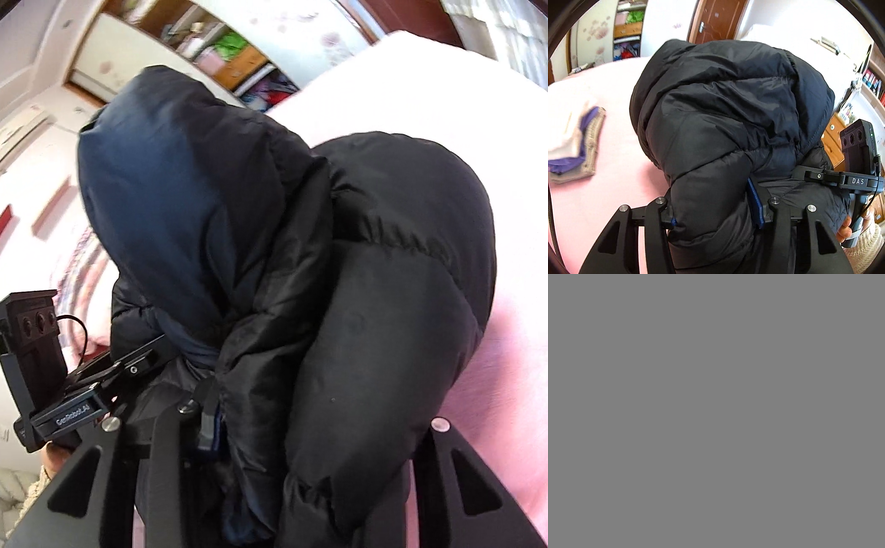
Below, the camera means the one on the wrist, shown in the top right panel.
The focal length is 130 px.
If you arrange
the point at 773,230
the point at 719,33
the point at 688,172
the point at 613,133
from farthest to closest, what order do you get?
the point at 719,33 → the point at 613,133 → the point at 688,172 → the point at 773,230

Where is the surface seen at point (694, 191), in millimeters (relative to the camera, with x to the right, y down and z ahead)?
(-12, 28, 70)

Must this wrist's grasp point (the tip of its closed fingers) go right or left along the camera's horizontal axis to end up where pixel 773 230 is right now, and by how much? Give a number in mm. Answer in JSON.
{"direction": "right", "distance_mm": 30}

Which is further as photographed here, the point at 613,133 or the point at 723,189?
the point at 613,133

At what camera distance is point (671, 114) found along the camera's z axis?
0.08 m

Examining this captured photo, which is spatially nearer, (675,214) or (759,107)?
(675,214)

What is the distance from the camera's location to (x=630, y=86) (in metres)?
0.52

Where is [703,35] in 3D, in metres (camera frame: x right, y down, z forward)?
(-0.240, -2.058, 1.847)

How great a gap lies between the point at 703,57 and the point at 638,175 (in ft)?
1.00

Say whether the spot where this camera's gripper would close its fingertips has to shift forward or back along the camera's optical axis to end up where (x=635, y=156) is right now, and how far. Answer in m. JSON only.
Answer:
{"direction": "forward", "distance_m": 0.178}

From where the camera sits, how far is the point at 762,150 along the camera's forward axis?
0.10m

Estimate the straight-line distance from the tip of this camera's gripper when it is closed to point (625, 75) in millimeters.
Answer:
868

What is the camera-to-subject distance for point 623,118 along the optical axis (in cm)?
38.1

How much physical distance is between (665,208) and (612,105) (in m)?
0.57

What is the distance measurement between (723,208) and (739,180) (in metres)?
0.02

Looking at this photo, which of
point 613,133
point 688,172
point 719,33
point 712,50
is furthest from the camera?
point 719,33

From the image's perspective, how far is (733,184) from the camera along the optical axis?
0.08 meters

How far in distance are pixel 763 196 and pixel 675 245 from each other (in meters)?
0.07

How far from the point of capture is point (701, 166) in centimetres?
7.5

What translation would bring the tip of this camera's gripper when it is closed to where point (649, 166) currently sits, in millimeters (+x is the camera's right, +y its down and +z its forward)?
(-174, 28, 174)

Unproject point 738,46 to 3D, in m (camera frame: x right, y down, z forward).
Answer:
(0.020, -0.086, 0.093)

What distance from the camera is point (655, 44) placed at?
4.189 feet

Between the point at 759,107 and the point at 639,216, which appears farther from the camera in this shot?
the point at 759,107

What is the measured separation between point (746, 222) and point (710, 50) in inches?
5.39

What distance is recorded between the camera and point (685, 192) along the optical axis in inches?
2.79

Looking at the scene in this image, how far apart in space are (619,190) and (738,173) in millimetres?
310

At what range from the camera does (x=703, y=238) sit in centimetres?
6.2
